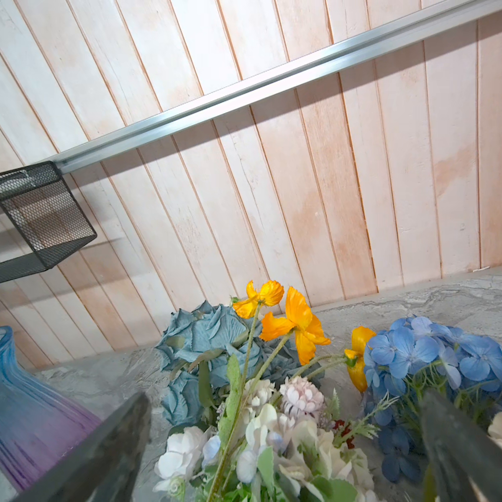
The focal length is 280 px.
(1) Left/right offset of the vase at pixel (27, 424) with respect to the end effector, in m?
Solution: 0.308 m to the left.
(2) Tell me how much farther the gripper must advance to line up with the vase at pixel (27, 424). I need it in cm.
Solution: 15.5 cm.
